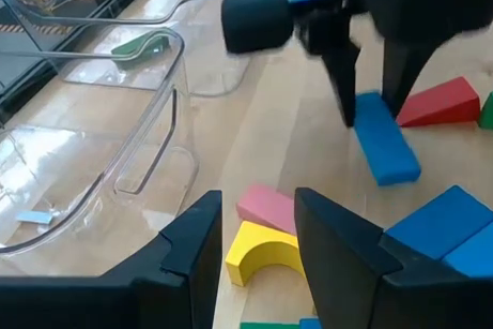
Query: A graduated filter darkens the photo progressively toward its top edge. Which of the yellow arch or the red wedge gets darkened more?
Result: the red wedge
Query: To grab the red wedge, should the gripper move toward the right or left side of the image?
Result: right
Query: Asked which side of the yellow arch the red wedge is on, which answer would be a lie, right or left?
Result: left
